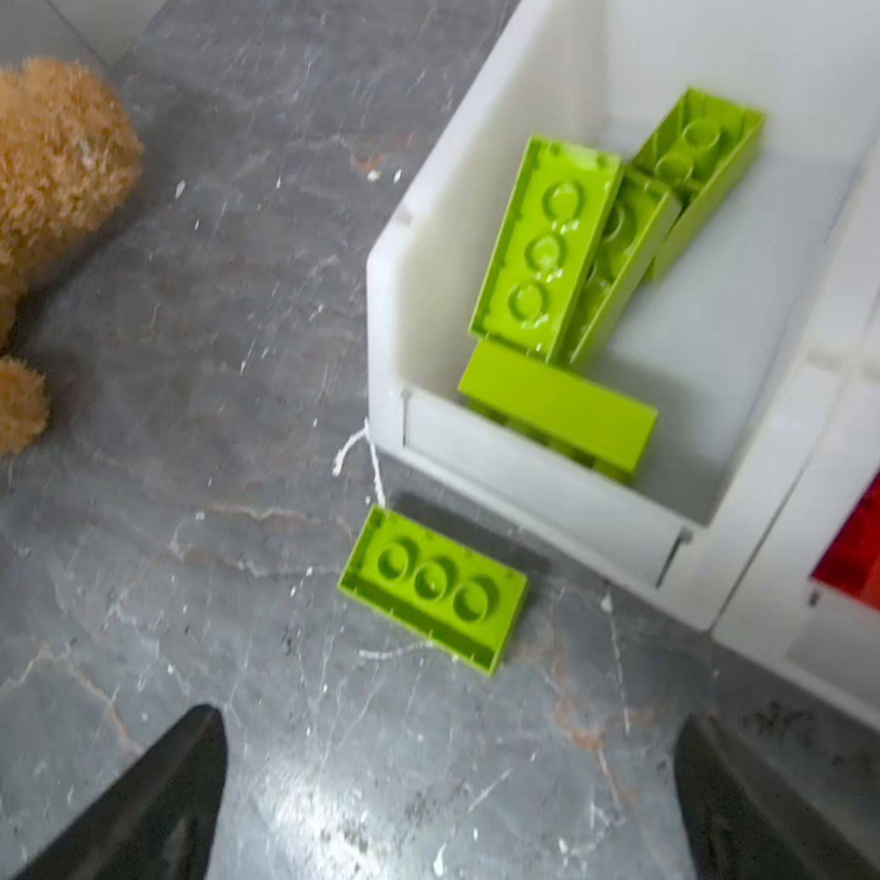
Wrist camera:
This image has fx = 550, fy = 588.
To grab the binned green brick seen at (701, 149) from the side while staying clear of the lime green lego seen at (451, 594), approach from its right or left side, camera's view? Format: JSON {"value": "right"}
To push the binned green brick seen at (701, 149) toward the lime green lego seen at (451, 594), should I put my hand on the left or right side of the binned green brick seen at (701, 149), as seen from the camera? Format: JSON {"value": "right"}
